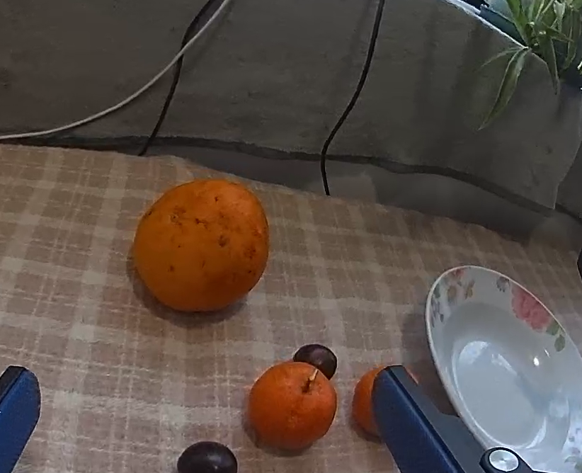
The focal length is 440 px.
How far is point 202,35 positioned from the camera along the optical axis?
0.286 m

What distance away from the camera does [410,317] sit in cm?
30.0

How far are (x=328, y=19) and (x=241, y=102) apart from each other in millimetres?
95

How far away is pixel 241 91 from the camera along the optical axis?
1.060 feet

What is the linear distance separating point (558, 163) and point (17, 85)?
1.704ft

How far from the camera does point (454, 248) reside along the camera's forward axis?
39.7 centimetres

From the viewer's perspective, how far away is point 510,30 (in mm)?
366

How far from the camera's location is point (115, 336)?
0.201 m

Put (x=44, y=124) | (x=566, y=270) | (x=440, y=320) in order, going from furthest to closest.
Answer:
(x=566, y=270) > (x=44, y=124) > (x=440, y=320)

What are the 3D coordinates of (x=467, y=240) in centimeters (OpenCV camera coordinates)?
(18.2, 0.3, 42.1)

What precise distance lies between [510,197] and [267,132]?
0.875ft

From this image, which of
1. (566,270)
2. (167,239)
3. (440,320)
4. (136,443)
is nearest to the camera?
(136,443)

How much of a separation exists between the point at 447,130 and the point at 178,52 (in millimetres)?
252

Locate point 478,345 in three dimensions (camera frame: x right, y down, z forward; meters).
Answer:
(0.142, 0.077, 0.295)

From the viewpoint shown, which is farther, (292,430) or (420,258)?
(420,258)

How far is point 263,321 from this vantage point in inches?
9.72

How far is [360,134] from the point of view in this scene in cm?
37.3

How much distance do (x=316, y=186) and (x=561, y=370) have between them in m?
0.266

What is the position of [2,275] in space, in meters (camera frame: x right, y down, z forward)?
(-0.153, 0.020, 0.196)

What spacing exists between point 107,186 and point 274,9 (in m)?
0.175

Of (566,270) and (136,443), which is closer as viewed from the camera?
(136,443)

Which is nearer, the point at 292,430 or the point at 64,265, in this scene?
the point at 292,430

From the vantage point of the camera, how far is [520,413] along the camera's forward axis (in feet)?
0.859
